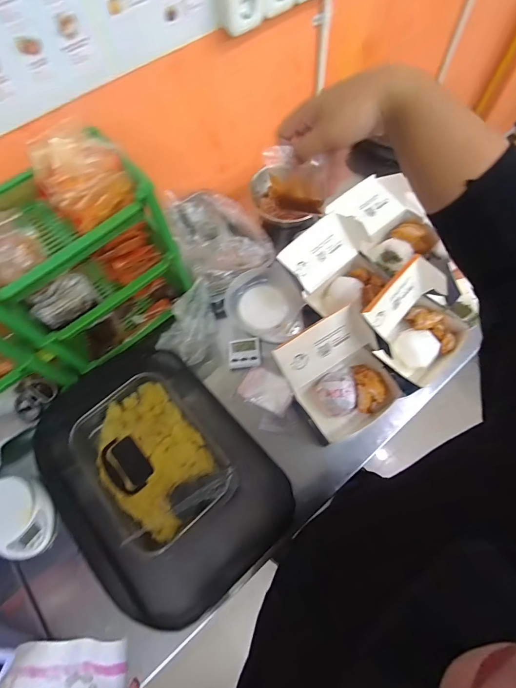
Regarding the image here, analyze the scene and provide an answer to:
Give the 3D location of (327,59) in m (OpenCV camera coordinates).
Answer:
(0.185, -0.754, 0.906)

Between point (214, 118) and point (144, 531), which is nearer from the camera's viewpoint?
point (144, 531)

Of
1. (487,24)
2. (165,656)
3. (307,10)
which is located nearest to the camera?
(165,656)

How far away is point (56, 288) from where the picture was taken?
0.61 metres

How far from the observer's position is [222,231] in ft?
2.76

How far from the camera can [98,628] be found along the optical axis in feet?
1.91

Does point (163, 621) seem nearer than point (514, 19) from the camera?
Yes

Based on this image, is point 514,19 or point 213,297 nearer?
point 213,297

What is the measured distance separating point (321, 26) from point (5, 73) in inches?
27.23

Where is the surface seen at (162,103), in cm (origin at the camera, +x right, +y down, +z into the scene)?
(-19.5, -49.0, 69.7)

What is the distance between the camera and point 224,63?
70.8cm

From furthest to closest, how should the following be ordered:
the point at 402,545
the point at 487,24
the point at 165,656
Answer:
the point at 487,24, the point at 402,545, the point at 165,656

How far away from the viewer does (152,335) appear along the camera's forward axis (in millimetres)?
760

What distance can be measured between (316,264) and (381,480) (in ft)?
1.58

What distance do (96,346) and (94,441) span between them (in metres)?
0.20

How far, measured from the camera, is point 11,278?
0.50 meters

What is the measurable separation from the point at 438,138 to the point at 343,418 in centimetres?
50.3

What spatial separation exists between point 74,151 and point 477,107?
1.91 m

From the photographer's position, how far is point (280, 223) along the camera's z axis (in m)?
0.85

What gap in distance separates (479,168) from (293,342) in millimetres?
380

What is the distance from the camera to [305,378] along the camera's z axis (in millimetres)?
641

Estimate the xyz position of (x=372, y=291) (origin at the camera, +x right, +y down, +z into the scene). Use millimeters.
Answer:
(250, -116, 747)

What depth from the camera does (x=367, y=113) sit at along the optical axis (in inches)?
13.28
